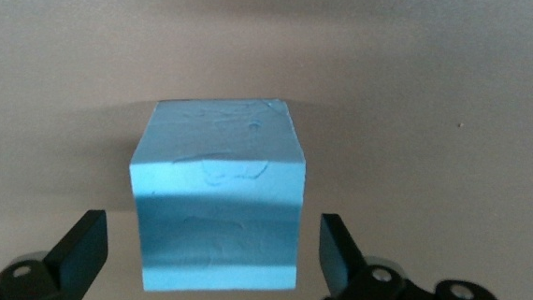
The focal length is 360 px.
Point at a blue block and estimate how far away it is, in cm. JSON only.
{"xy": [215, 192], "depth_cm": 12.0}
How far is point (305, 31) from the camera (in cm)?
15.8
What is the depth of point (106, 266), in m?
0.200
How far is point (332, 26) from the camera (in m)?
0.157
